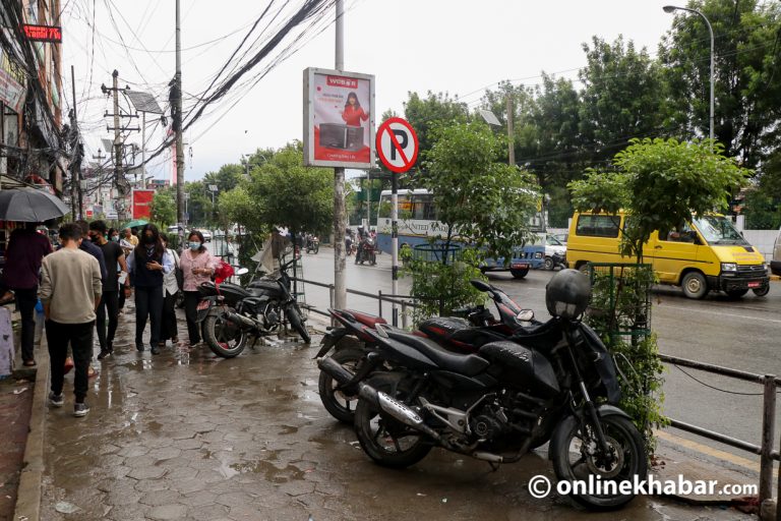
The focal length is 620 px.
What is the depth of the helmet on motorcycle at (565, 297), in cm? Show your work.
Endpoints: (568, 268), (568, 320)
Physical span ≈ 32.4 cm
Span in the image = 320 - 268 = 52 px
Depth = focal length × physical span / span in the image = 620 × 32.4 / 52 = 386.3 cm
